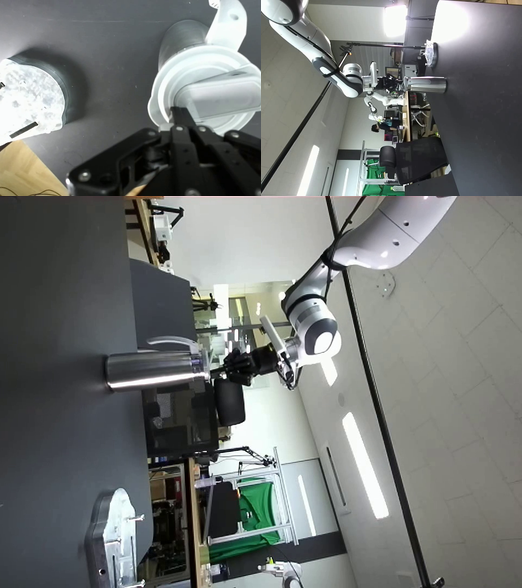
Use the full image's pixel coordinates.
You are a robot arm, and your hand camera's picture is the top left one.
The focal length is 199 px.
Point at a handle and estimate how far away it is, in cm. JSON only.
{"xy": [228, 27], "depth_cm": 16.1}
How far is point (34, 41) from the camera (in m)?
0.407
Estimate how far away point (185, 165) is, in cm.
8.6
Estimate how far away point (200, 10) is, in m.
0.349
